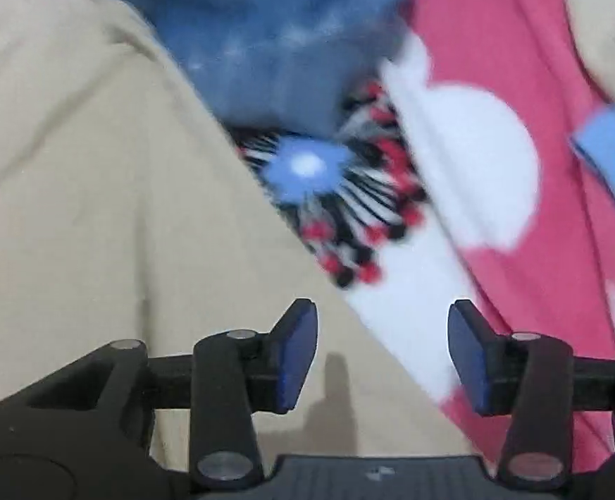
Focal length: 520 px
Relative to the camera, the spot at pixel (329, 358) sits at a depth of 199 mm.
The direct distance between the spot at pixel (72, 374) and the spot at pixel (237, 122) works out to 199 mm.
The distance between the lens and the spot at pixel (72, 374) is 86 mm.
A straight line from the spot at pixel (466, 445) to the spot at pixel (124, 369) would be 125 mm long.
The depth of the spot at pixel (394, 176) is 234 mm.
